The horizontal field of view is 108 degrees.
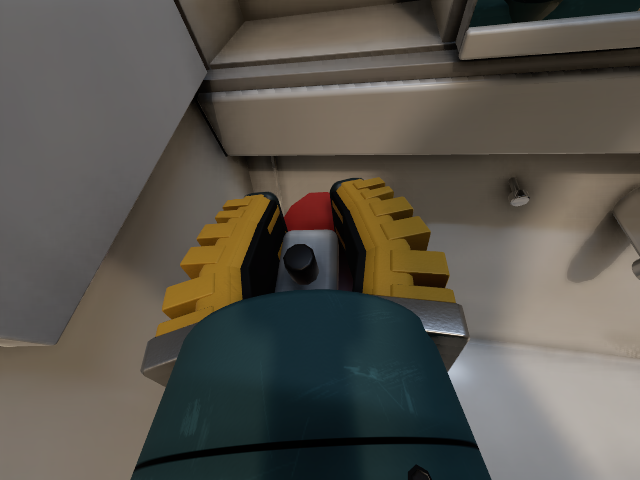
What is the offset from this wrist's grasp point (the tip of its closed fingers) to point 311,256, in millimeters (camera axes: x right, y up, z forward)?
(2, -15, -26)

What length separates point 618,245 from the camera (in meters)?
0.254

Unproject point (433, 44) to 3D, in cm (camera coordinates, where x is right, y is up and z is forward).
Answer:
(7.6, 13.0, 15.6)

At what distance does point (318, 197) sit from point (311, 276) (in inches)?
2.73

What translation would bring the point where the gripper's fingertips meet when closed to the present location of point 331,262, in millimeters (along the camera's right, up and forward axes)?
(11, -18, -10)

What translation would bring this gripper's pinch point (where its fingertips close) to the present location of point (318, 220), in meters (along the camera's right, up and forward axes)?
(0.005, 0.004, 0.024)

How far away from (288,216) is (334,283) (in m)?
0.061

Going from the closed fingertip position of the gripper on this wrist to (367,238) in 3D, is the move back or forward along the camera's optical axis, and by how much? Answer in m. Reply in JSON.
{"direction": "back", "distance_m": 0.036}

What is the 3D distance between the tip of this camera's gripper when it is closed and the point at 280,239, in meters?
0.016

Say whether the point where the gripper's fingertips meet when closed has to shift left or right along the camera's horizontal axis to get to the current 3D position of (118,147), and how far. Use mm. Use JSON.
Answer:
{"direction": "left", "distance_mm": 81}

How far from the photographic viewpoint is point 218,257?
83 millimetres

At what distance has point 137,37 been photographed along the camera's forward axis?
11.4cm

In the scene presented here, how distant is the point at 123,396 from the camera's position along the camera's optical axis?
0.490ft

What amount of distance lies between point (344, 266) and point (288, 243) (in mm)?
32

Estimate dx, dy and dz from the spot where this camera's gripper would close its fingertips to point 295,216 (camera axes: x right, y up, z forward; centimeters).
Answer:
(-0.9, 0.7, 2.8)

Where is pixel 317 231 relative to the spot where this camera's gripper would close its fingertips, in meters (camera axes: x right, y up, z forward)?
(0.005, -0.004, -0.001)

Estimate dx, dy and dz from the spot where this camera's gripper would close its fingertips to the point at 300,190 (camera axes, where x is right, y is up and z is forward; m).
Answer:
(-0.018, 0.053, 0.169)

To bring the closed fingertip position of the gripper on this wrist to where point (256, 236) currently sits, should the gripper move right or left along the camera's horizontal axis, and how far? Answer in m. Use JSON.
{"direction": "left", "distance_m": 0.019}

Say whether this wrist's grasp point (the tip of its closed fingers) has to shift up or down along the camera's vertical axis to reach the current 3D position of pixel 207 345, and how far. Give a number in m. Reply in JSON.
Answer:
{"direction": "down", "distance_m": 0.028}

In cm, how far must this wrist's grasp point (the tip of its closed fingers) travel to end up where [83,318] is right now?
13.1
